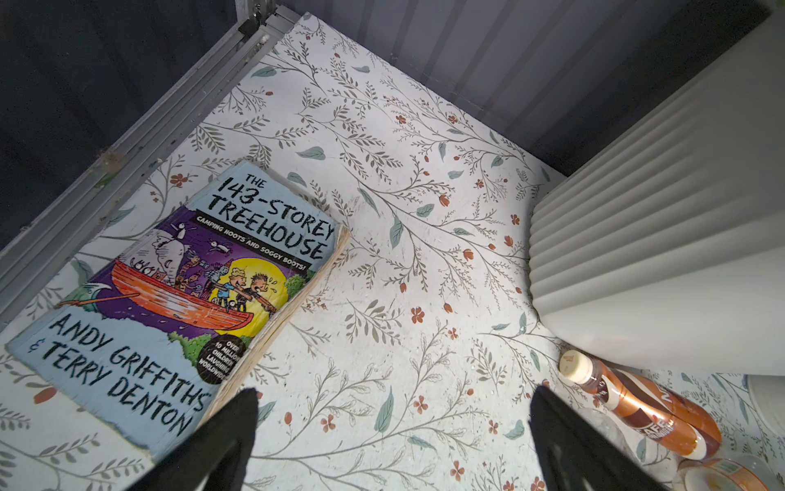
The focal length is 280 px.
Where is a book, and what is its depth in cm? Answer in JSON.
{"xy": [151, 345], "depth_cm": 19.1}
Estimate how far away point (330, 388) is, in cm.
24.3
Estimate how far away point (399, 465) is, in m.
0.24
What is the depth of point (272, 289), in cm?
22.6
